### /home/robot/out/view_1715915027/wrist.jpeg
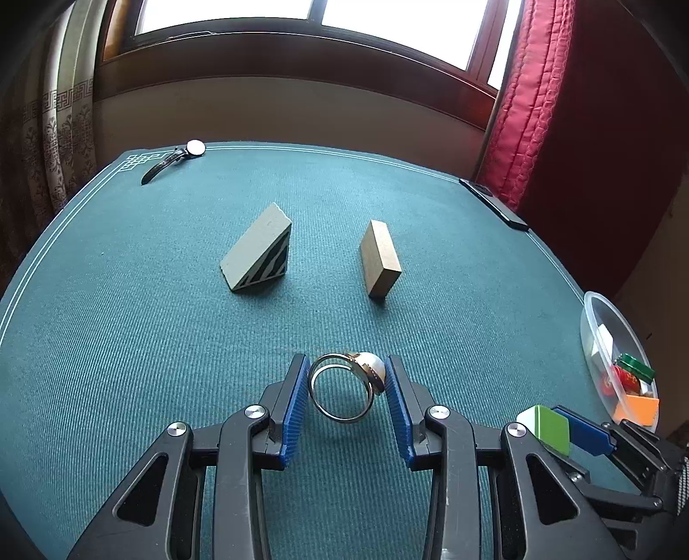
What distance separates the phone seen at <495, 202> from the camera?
Around 43.3 cm.

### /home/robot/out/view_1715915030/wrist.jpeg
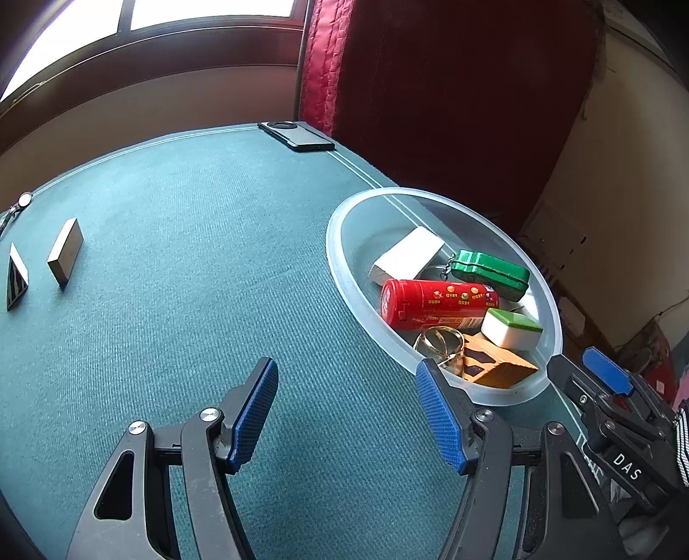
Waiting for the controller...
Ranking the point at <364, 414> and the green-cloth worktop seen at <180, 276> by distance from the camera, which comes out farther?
The green-cloth worktop seen at <180, 276>.

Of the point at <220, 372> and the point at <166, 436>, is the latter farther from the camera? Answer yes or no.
No.

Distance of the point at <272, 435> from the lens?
Around 12.0 cm.

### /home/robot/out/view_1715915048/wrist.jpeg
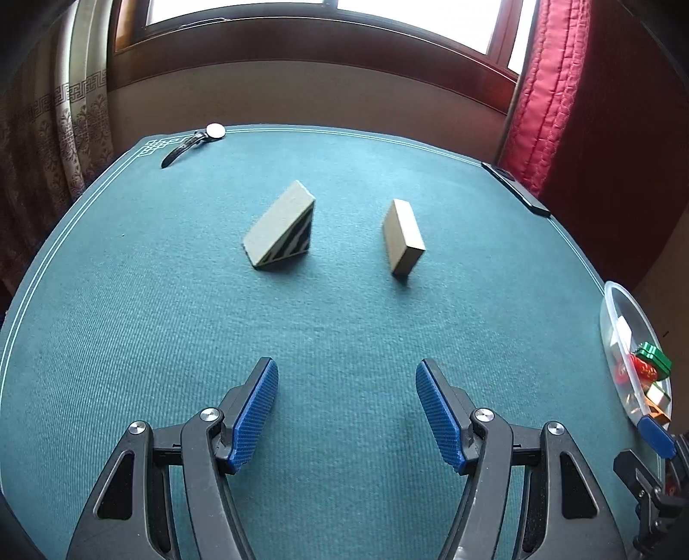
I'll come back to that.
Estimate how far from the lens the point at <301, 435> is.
Around 11.0 cm.

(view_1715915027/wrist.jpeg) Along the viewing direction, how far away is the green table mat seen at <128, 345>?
Around 11.6 cm.

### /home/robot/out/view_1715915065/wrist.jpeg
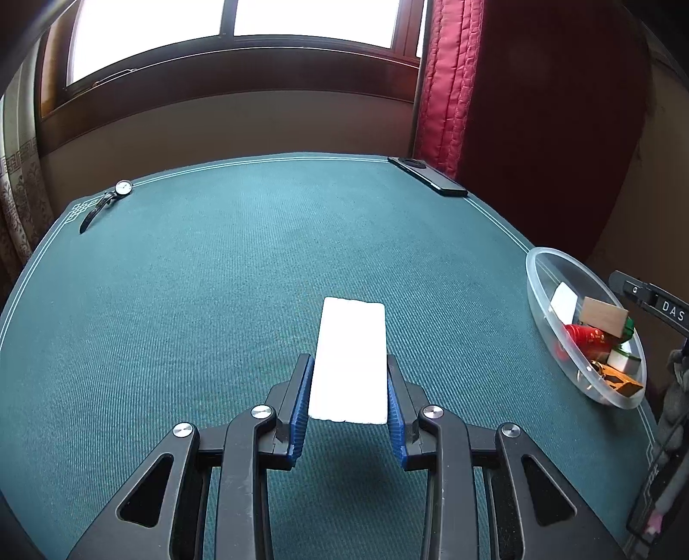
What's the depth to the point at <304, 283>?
Around 20.7 cm.

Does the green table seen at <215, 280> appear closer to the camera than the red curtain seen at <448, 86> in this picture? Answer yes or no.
Yes.

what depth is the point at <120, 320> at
Around 15.1 cm.

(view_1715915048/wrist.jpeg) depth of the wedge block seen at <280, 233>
Around 16.1 cm.

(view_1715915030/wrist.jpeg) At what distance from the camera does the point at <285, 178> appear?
Around 29.2 cm.

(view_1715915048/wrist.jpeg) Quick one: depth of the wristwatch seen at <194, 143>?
Around 26.9 cm.

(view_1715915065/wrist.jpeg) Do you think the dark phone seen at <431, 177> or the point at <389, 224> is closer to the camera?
The point at <389, 224>.

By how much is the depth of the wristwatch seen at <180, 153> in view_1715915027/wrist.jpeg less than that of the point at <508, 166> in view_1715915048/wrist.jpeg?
22.9 cm.

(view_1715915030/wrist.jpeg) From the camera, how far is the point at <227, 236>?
Around 20.6 cm.

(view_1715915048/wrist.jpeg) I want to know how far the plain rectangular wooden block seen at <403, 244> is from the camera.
Around 17.2 cm.

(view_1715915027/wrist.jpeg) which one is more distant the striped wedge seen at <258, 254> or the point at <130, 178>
The point at <130, 178>.

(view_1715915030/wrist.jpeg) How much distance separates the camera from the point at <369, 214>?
Around 24.3 cm.

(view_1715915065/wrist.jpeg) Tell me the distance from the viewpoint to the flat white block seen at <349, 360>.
Around 10.4 cm.

